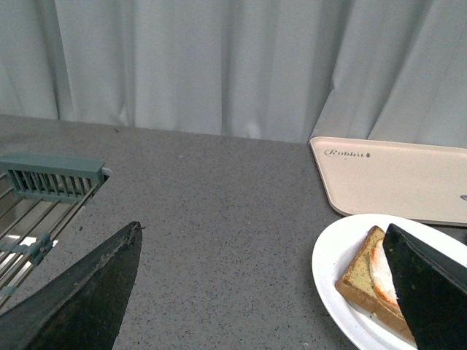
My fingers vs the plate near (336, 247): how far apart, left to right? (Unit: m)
right by 0.122
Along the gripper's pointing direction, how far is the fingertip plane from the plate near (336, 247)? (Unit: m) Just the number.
0.198
